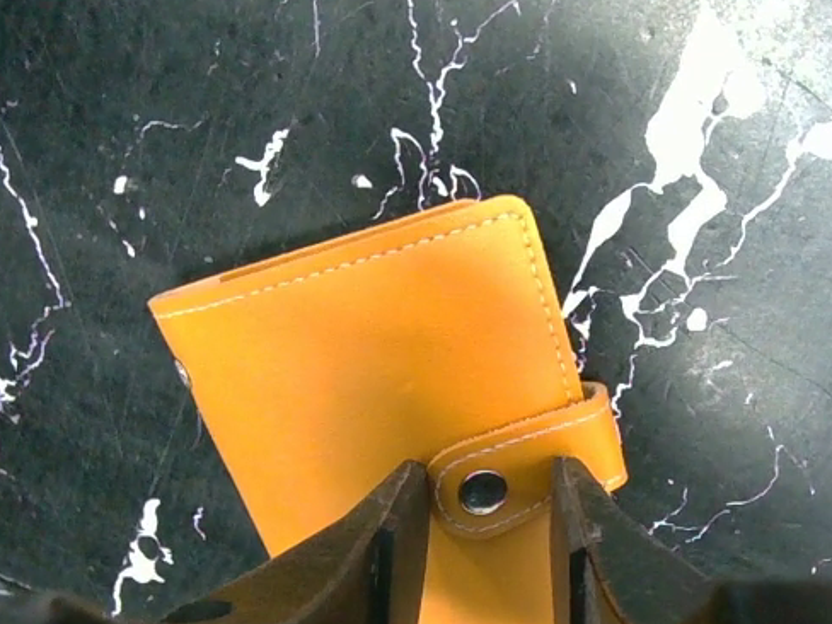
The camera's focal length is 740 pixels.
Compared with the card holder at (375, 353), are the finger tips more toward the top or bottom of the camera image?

The finger tips are nearer the bottom of the camera image than the card holder at (375, 353).

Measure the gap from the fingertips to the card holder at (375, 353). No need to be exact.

I'd put it at 33 mm.

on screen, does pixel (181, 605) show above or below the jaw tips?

Pixel (181, 605) appears below the jaw tips in the 2D image.

